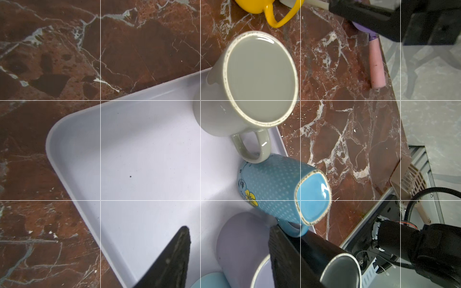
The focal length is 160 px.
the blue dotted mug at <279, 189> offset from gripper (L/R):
right by 0.055 meters
